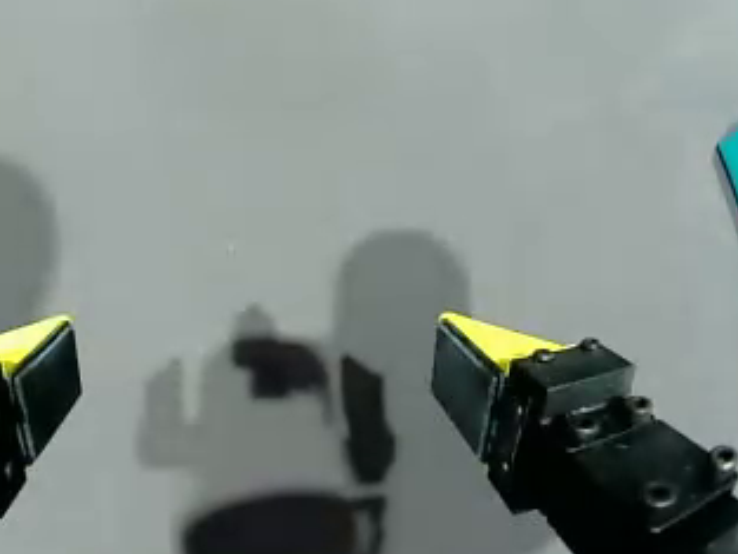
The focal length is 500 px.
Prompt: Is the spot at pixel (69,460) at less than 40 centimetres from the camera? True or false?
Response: true

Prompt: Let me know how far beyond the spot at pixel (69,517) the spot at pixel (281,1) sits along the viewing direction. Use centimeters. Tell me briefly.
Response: Close to 4.9 centimetres.

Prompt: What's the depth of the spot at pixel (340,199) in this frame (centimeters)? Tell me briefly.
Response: 28.2 centimetres.

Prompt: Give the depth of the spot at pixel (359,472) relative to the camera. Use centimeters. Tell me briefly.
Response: 26.6 centimetres, roughly.

